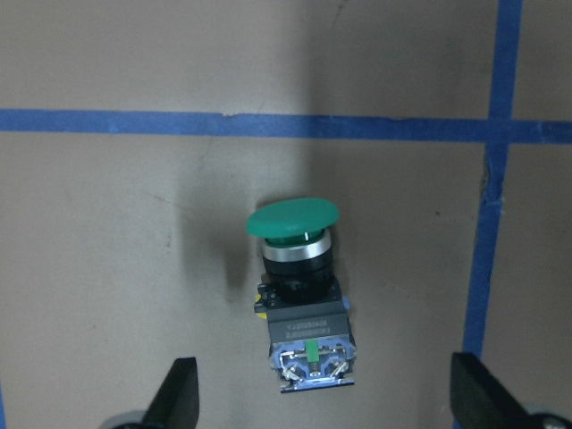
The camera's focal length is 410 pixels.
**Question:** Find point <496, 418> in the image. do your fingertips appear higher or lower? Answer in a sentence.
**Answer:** The fingertips are higher in the image.

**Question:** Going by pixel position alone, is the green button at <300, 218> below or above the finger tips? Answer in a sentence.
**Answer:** The green button at <300, 218> appears above the finger tips in the picture.

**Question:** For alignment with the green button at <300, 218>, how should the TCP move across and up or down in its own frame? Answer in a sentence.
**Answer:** The in-plane displacement from the gripper axis to the green button at <300, 218> amounts to 0.3 in left and 2.2 in up.

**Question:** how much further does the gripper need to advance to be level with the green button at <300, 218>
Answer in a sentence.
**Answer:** Projected onto the approach axis, the distance from the fingertips to the green button at <300, 218> comes to 0.3 in.

